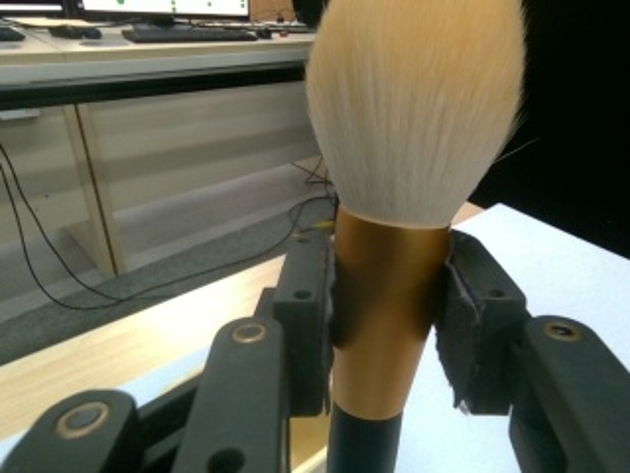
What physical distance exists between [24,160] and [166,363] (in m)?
1.088

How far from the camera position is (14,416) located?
342mm

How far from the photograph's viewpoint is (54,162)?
124.5 cm

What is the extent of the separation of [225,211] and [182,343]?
159.1 cm

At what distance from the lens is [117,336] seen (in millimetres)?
419

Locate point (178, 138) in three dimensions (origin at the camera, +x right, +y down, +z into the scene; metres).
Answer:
(-0.463, -0.332, 1.482)

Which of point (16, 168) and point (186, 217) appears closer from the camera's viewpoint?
point (16, 168)

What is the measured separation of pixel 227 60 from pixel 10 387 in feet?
4.107

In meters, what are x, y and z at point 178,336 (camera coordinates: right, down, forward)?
(-0.129, 0.095, 0.414)

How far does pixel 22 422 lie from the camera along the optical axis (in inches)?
13.31

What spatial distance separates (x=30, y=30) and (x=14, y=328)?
2.930 ft

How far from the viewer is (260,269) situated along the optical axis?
1.711 ft

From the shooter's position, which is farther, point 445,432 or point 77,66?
point 77,66

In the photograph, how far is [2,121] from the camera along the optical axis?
1.126m

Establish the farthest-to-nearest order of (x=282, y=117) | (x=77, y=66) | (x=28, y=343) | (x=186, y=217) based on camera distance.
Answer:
(x=186, y=217) > (x=282, y=117) > (x=28, y=343) > (x=77, y=66)

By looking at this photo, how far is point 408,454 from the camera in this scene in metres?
0.305

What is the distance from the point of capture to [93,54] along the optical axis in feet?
3.841

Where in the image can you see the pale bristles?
(416, 99)
